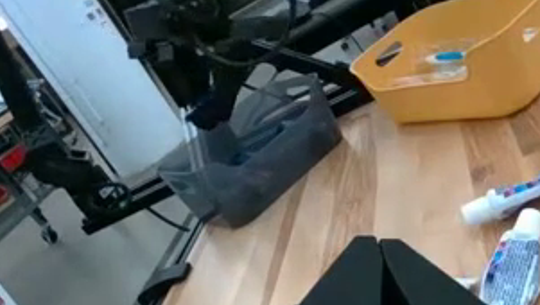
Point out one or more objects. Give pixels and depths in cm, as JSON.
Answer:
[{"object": "dark grey bin", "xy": [261, 160], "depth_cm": 65.0}]

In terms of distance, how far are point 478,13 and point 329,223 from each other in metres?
0.29

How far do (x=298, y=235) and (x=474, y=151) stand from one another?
0.590 ft

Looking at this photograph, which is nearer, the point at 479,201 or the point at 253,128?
the point at 479,201

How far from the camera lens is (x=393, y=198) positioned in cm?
50.8

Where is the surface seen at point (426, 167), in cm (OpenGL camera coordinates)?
(14.3, -1.4, -52.3)

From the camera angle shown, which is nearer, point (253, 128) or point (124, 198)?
point (253, 128)

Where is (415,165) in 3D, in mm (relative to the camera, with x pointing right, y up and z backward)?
(137, -13, -538)

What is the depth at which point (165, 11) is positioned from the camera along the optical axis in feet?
1.85

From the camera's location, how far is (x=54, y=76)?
154.85 inches

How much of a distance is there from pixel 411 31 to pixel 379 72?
76 mm

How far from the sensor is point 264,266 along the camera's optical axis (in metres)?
0.54

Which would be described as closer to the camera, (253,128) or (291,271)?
(291,271)

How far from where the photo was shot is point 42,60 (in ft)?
12.78

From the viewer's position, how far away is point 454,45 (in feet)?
2.17

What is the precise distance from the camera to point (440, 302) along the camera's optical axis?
0.07 meters

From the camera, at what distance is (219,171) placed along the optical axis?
0.63m

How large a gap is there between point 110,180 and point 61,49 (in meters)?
3.22
